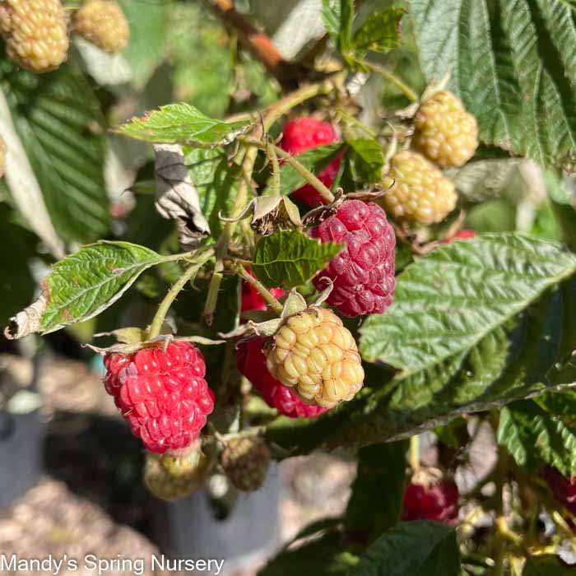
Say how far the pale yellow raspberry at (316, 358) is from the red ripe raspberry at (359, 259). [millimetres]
22mm.
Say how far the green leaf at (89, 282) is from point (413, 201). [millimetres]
76mm.
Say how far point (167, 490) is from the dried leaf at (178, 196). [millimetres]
82mm.
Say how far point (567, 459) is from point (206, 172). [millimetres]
101mm.
